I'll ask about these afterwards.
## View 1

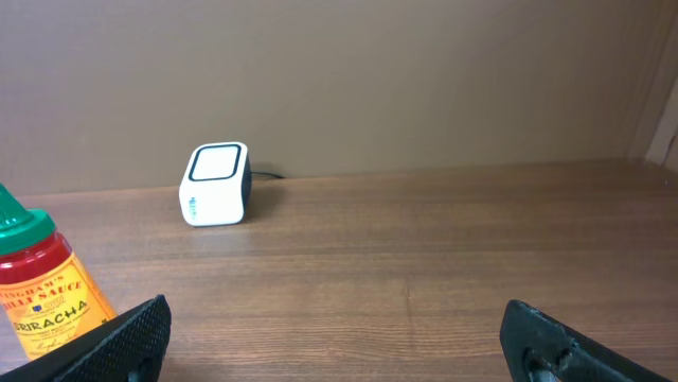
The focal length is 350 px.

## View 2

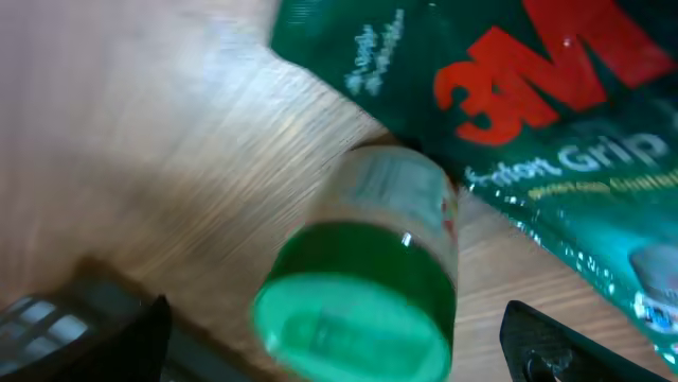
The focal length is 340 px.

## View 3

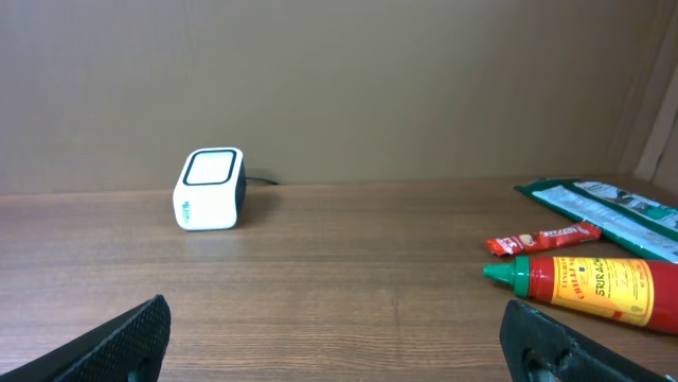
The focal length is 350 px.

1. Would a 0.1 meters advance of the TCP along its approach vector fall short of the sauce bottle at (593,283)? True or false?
true
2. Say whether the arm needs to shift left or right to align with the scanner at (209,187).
left
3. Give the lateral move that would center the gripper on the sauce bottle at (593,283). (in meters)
0.238 meters right
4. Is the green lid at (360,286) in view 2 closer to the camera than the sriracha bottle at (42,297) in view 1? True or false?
true
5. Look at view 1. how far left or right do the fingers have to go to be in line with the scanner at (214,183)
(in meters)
0.176 meters left
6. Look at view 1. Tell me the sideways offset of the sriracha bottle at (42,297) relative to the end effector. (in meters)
0.197 meters left
